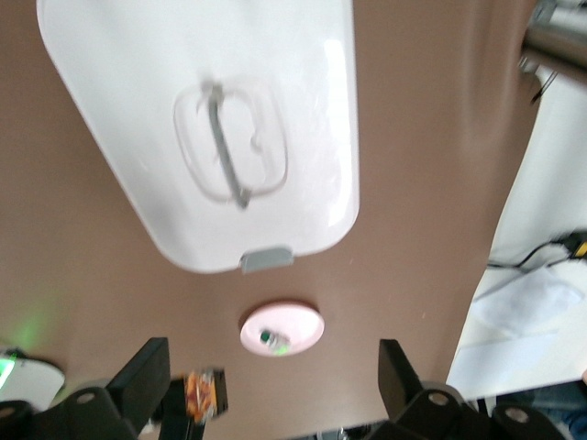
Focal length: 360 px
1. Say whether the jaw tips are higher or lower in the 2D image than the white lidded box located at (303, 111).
lower
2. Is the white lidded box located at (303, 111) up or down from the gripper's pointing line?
up
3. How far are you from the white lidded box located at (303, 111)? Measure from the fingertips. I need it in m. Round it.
0.23 meters
